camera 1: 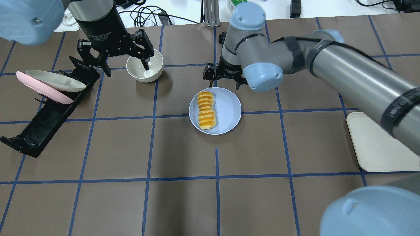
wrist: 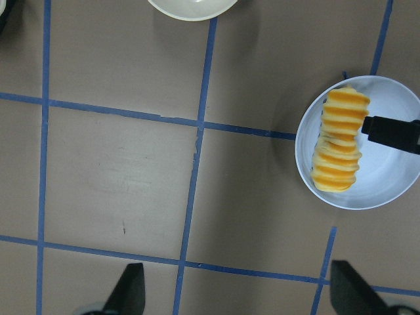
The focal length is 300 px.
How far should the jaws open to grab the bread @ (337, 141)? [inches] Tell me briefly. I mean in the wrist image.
Roughly 2.0 inches.
